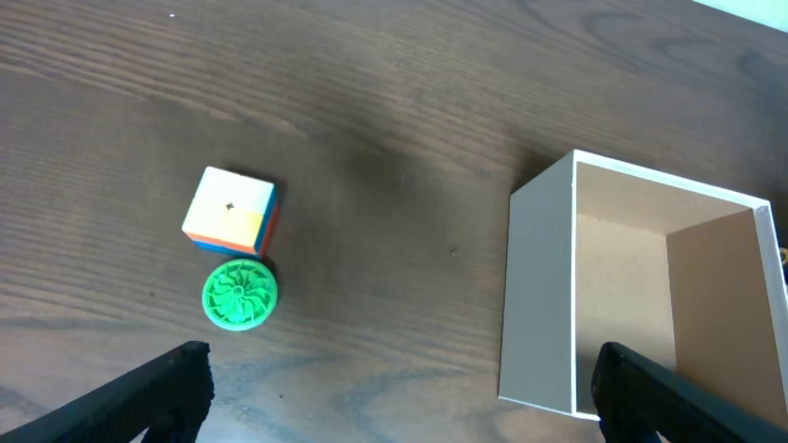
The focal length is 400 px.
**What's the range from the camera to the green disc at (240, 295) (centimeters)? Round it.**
About 29 centimeters

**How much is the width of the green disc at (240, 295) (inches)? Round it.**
About 2 inches

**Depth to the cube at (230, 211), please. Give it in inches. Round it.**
About 11 inches

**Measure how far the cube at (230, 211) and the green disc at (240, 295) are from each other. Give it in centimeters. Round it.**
About 6 centimeters

